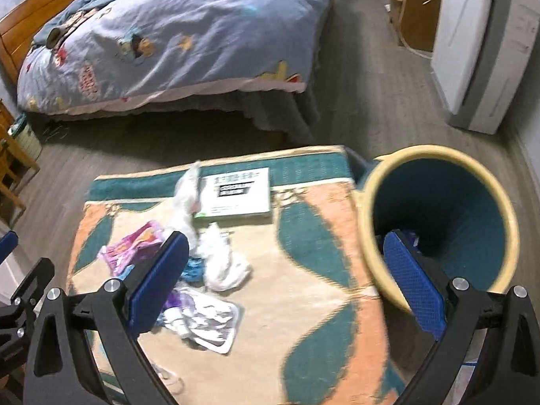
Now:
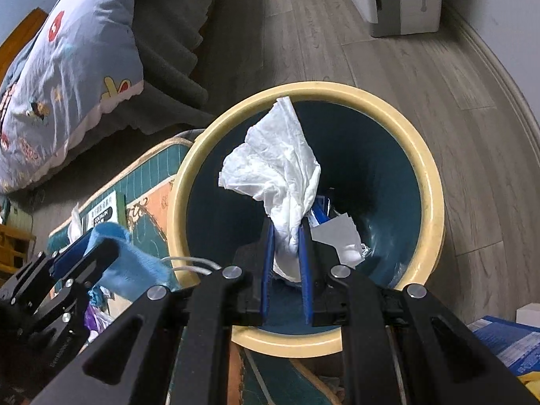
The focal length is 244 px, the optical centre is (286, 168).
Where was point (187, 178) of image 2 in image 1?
[377, 186]
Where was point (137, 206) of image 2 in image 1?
[290, 192]
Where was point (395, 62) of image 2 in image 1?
[461, 150]
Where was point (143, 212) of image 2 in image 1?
[299, 200]
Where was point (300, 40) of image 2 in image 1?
[391, 103]
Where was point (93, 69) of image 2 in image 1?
[271, 46]
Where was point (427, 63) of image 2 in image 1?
[482, 158]
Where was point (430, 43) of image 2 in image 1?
[486, 143]
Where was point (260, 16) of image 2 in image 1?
[355, 66]
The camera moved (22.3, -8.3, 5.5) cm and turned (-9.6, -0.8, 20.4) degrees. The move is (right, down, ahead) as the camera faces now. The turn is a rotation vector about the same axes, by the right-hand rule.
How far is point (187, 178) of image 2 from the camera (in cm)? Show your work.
In image 1: (377, 186)
Lens distortion: too large to triangulate
Estimated depth ≈ 24.6 cm
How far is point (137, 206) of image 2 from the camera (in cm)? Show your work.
In image 1: (290, 192)
Lens distortion: too large to triangulate
Estimated depth ≈ 29.6 cm
